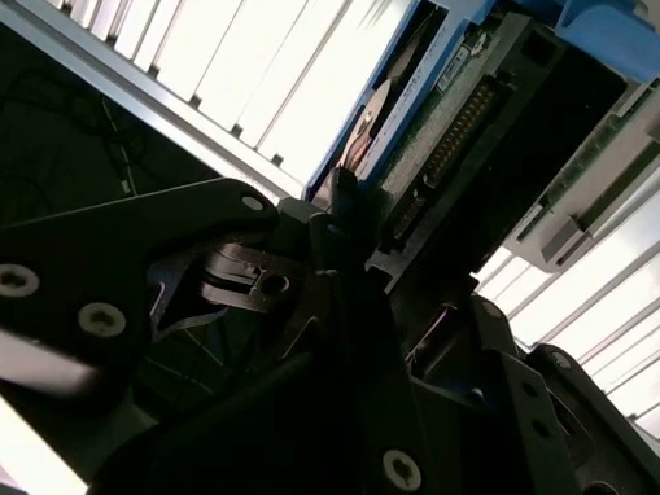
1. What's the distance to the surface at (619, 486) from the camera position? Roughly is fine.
9 cm
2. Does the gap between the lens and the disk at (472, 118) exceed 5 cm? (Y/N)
Y
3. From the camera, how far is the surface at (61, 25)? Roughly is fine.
41 cm
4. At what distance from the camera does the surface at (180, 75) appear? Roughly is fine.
41 cm
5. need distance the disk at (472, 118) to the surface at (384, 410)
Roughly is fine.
7 cm
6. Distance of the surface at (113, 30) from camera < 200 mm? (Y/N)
N
